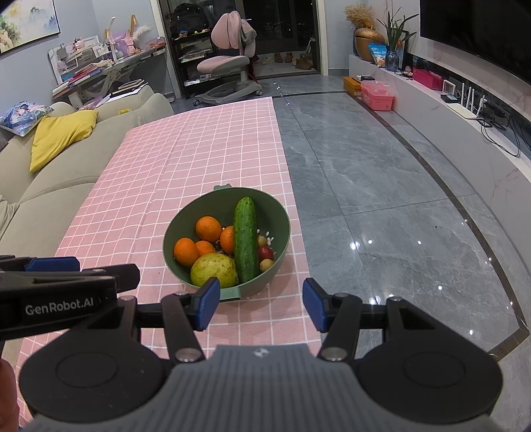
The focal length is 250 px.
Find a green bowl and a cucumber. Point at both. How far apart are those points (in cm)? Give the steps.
Green bowl: pixel (218, 204), depth ≈ 43.9 cm
Cucumber: pixel (246, 237), depth ≈ 38.0 cm
Offset across the image ≈ 7.7 cm
Depth offset = 43.9 - 38.0 = 5.9 cm
Total distance = sqrt(offset across the image^2 + depth offset^2) = sqrt(7.7^2 + 5.9^2) = 9.7 cm
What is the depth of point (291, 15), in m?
2.776
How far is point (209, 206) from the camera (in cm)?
43.5
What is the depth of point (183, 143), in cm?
76.0
